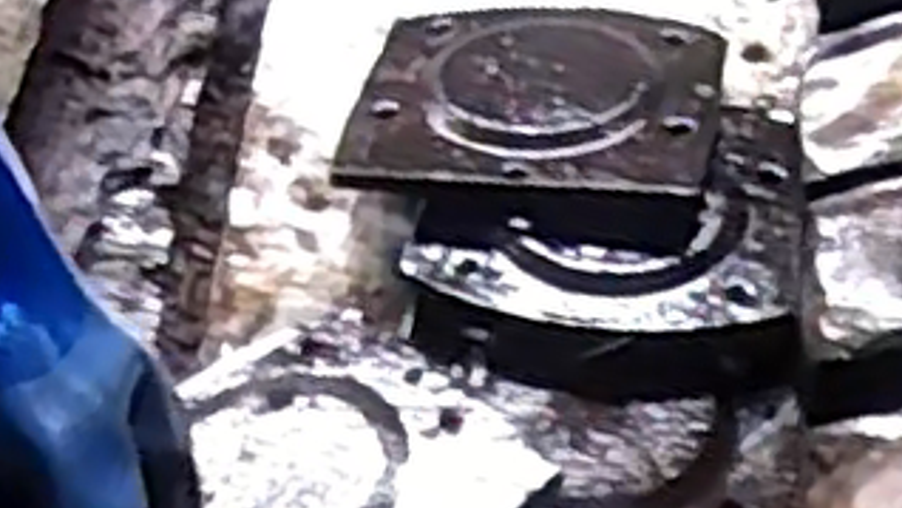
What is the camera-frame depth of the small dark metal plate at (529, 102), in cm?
74.5
